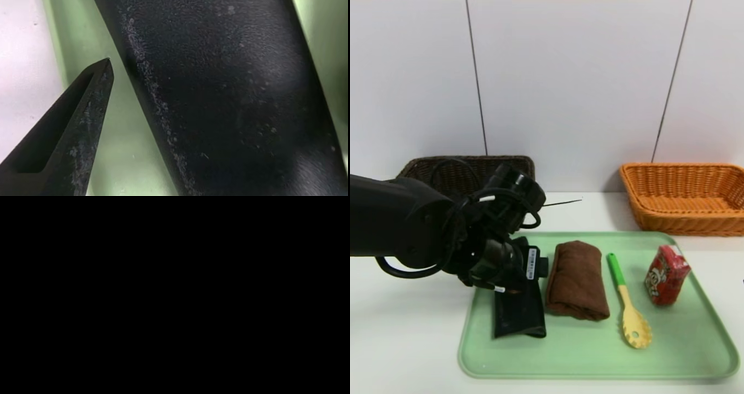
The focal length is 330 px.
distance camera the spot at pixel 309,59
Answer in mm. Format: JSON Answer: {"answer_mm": 125}
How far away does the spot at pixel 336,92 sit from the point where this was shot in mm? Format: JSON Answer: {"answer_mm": 159}
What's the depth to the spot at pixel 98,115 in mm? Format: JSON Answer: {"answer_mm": 112}
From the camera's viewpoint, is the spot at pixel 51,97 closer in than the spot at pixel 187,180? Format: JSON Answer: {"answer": false}
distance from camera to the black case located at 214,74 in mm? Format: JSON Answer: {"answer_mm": 121}
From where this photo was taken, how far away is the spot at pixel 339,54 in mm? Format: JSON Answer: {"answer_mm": 156}
